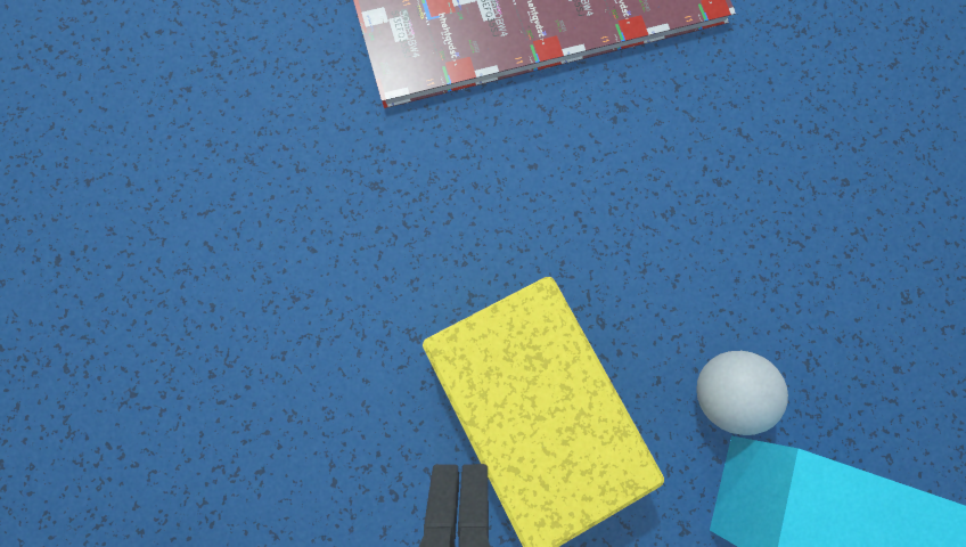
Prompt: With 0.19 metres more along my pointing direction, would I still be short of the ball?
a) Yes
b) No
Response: b)

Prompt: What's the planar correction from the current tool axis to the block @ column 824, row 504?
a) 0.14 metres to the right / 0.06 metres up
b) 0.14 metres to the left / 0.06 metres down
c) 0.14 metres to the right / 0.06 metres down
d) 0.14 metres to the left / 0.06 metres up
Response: c)

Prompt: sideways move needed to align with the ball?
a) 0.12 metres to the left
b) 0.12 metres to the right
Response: b)

